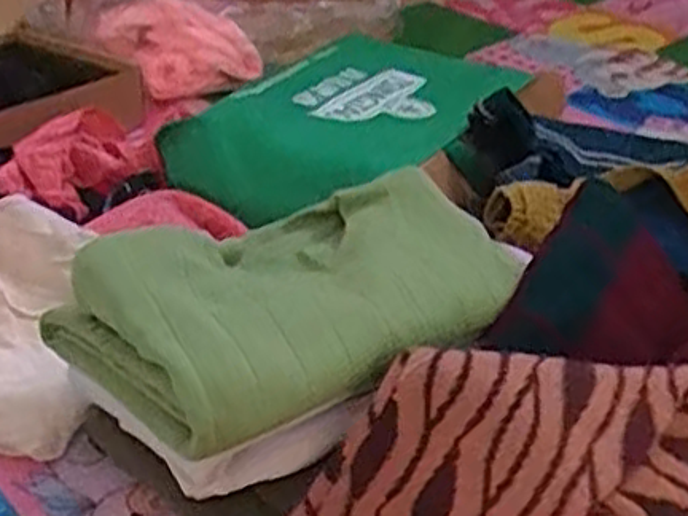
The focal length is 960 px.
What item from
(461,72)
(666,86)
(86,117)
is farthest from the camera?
(666,86)

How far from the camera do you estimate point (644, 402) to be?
0.63 m

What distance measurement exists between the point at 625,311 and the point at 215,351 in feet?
1.10

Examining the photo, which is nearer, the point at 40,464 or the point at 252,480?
the point at 252,480

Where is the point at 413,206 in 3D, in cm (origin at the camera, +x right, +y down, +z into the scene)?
(5.5, -4.1, 76.4)

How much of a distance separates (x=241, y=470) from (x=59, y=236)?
1.108 feet

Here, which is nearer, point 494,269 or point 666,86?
point 494,269

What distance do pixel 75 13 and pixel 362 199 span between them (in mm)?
864

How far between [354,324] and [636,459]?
0.659ft

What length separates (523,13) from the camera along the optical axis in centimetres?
179.4

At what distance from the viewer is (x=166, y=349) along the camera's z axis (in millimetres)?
587

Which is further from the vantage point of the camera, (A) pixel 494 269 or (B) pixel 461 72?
(B) pixel 461 72

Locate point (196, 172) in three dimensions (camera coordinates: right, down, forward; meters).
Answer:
(-0.154, -0.089, 1.003)

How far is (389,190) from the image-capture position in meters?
0.79

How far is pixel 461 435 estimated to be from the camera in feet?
1.95

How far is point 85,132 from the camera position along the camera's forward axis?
105.1 centimetres

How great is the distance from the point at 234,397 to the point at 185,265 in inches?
5.70

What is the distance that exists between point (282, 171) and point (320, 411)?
447mm

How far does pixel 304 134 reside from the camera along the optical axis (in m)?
1.05

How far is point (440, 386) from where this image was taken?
592 mm

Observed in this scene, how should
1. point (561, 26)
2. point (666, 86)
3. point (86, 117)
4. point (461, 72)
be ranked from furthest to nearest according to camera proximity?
point (561, 26), point (666, 86), point (461, 72), point (86, 117)

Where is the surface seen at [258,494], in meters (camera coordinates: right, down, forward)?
(-0.058, 0.161, 0.652)

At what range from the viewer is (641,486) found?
0.61m
